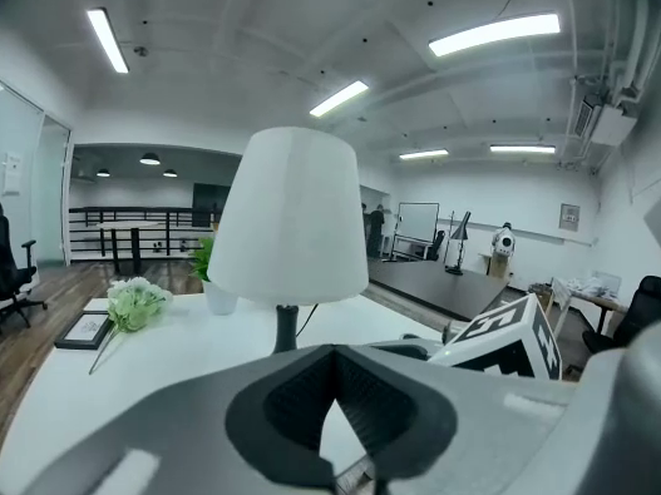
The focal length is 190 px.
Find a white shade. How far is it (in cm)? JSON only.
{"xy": [291, 237], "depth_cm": 16.2}
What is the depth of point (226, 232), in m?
0.173
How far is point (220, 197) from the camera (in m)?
3.947
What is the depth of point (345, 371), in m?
0.089
